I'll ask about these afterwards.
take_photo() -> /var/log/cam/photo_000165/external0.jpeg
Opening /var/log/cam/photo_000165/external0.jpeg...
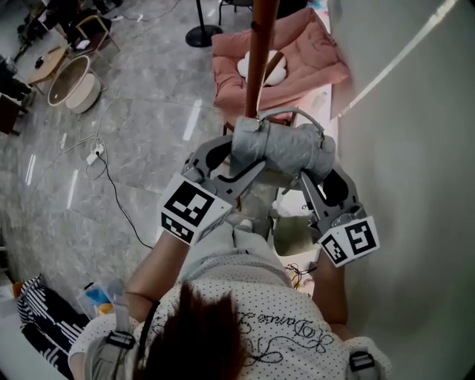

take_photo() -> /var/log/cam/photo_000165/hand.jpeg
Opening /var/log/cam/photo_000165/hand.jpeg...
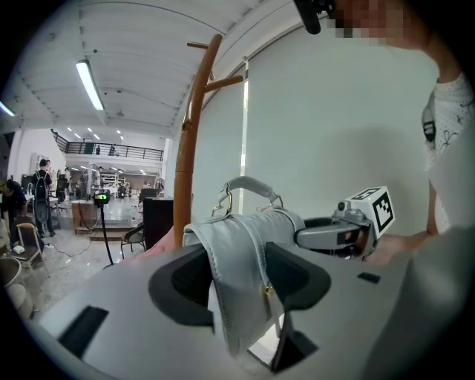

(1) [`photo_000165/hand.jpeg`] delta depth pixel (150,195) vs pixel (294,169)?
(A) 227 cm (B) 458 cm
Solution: A
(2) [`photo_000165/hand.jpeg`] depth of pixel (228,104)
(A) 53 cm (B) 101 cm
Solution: B
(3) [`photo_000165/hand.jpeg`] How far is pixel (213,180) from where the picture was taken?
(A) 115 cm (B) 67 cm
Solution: A
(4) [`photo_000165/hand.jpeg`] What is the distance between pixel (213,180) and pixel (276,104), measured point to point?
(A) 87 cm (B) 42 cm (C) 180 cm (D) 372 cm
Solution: A
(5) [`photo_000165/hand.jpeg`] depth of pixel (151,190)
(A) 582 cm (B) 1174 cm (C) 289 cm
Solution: C
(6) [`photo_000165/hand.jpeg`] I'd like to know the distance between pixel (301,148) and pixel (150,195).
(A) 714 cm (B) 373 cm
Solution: B
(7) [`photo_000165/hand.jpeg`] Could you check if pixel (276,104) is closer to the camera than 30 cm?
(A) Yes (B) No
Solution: B
